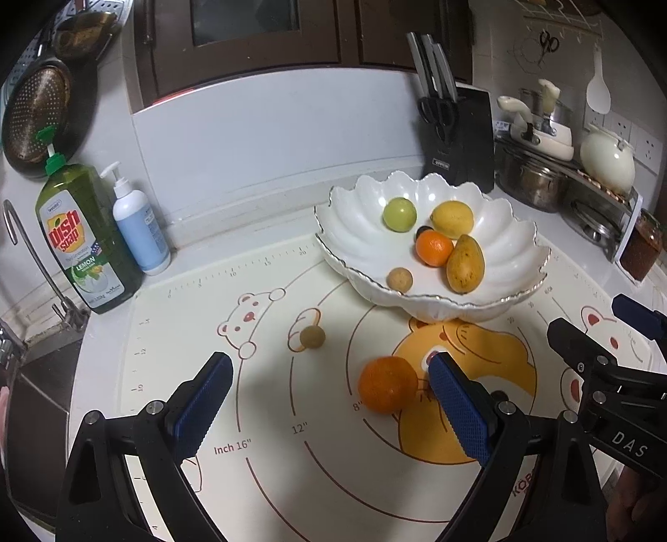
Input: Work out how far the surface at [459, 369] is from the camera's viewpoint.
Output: 92 millimeters.
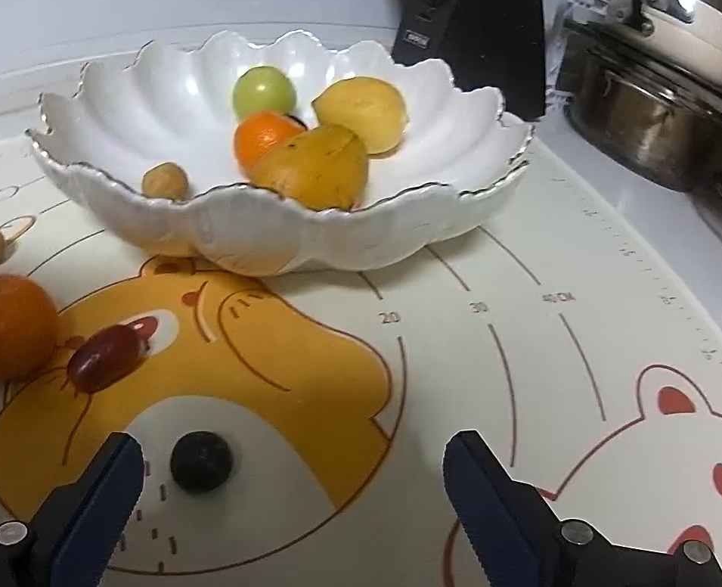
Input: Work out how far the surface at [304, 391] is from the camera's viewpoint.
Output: 179 millimeters.
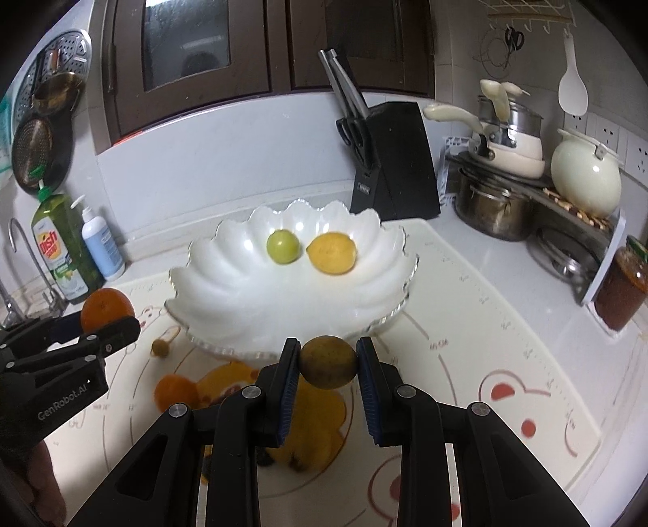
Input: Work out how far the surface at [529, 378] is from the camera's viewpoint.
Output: 192 millimeters.
